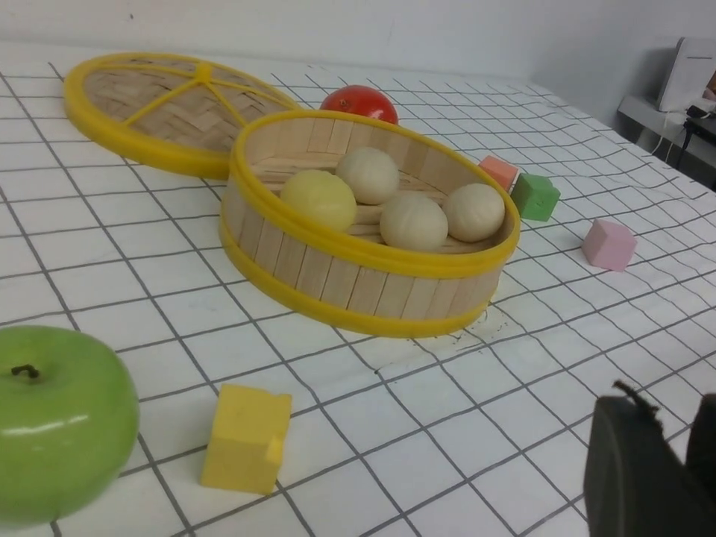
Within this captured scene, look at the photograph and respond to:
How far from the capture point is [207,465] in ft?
1.019

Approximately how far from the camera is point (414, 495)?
343 mm

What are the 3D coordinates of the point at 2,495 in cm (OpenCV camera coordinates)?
(-12.7, 8.2, 25.1)

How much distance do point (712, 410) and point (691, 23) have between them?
151.7cm

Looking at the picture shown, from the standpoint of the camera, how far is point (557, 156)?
0.859 metres

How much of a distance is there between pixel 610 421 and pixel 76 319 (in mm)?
345

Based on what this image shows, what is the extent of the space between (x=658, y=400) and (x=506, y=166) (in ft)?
0.973

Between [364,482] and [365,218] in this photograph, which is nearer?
[364,482]

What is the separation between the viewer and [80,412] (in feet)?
0.850

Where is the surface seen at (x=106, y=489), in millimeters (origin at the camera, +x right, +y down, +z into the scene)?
(-102, 90, 282)

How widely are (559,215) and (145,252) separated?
42.8 centimetres

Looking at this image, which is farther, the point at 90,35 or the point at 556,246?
the point at 90,35

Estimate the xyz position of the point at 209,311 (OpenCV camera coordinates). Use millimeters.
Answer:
(-91, 26, 422)

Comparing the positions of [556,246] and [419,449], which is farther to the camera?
[556,246]

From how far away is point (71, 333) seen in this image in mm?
288

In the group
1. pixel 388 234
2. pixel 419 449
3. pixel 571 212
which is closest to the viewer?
pixel 419 449

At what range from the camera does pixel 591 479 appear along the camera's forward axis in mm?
112

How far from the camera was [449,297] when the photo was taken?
0.447 meters

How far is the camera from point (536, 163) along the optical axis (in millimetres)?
815

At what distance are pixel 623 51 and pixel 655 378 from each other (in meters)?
0.984

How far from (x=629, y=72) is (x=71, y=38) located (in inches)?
41.66

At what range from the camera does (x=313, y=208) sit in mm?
459

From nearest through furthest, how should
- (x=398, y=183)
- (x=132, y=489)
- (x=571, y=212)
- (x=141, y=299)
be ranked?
1. (x=132, y=489)
2. (x=141, y=299)
3. (x=398, y=183)
4. (x=571, y=212)
